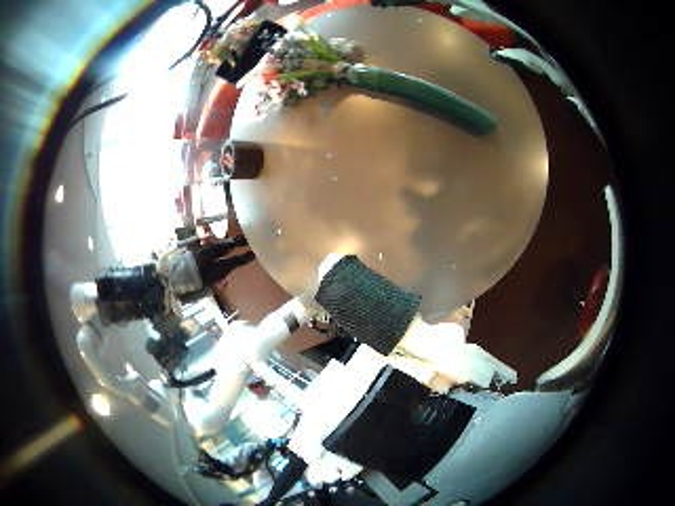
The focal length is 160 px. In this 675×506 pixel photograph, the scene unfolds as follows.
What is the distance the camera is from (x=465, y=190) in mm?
186

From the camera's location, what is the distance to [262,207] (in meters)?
0.48

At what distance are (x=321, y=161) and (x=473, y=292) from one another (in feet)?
1.28

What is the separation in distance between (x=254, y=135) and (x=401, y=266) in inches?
21.95

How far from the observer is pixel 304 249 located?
42.6cm

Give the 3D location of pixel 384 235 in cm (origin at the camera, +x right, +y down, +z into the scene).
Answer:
(9.8, -2.6, 28.7)

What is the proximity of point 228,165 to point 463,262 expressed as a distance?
602 mm

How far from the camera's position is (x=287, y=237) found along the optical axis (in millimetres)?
451

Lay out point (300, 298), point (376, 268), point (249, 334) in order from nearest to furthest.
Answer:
point (376, 268), point (249, 334), point (300, 298)

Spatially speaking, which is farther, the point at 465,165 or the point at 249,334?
the point at 249,334

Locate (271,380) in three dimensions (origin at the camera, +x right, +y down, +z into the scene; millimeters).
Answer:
(-1365, 2951, 2756)

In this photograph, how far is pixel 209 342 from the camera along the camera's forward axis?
12.744 ft

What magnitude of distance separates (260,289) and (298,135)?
2.75m

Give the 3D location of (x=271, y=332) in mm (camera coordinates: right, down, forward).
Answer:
(-180, 246, 418)

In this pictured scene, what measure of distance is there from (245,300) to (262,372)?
1.72 m

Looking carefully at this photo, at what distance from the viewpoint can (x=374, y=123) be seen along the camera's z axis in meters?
0.23

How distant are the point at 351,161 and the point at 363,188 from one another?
59 millimetres

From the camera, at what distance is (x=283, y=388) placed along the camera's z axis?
2.72 m

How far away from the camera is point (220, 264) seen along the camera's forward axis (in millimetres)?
1333

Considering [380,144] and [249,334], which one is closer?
[380,144]

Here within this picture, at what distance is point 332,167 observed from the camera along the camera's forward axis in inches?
11.88

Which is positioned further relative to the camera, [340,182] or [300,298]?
[300,298]

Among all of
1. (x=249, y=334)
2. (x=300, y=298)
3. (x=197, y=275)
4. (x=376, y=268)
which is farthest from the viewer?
(x=197, y=275)
